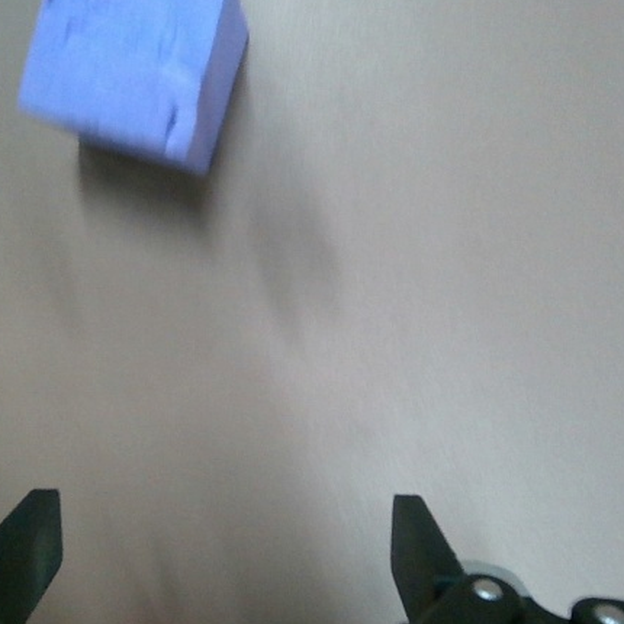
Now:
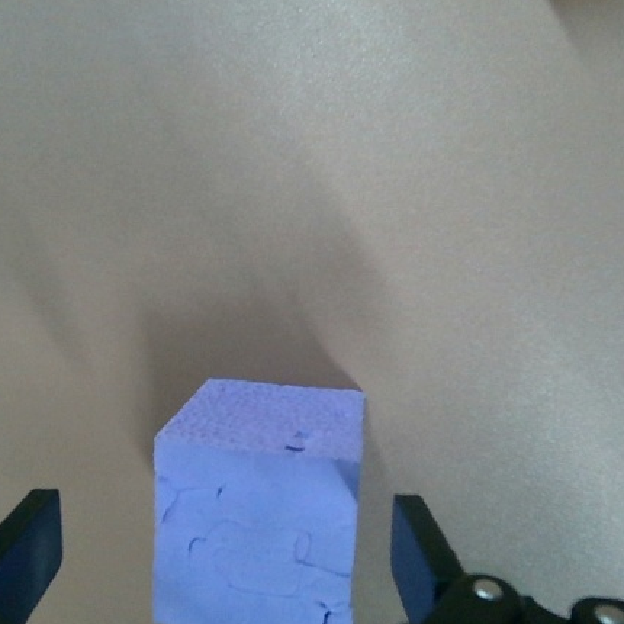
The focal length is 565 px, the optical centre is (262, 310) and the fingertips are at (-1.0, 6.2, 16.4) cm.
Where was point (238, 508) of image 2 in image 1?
out of view
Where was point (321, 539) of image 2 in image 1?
[183, 24]
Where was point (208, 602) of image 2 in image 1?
[72, 85]
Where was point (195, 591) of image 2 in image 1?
[63, 72]
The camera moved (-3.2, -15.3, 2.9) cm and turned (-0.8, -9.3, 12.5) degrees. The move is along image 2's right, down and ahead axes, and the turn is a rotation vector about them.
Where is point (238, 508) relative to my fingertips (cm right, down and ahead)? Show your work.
Match in image 1: out of view, so can't triangulate
Estimated depth ~ 15.9 cm
Right of the camera = (x - centre x) * depth / focal length = (238 - 262) * 15.9 / 565 = -0.7 cm
Down from the camera = (y - centre y) * depth / focal length = (508 - 310) * 15.9 / 565 = 5.6 cm
From the fingertips = (right, down, depth) - fingertips = (-0.7, 5.6, 15.9) - (-1.0, 6.2, 16.4) = (0.3, -0.6, -0.5) cm
Between the fingers? yes
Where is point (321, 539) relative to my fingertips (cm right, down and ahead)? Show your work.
Match in image 1: (183, 24)
Lens distortion: small
Corrected for the turn = (183, 24) rotated by (0.8, 9.3, -12.5) degrees = (214, 33)
Parallax in y = 33 - 539 = -506 px
Pixels from centre = 33 - 310 = -277 px
Depth = (focal length * move down - pixels from centre * move ahead) / parallax = (565 * (-15.3) - (-277) * 2.9) / (-506) = (-8644.5 - (-803.3)) / (-506) = -7841.2 / (-506) = 15.5 cm
Right of the camera = (x - centre x) * depth / focal length = (321 - 262) * 15.5 / 565 = 1.6 cm
Down from the camera = (y - centre y) * depth / focal length = (539 - 310) * 15.5 / 565 = 6.3 cm
From the fingertips = (right, down, depth) - fingertips = (1.6, 6.3, 15.5) - (-1.0, 6.2, 16.4) = (2.6, 0.1, -0.9) cm
Between the fingers? maybe
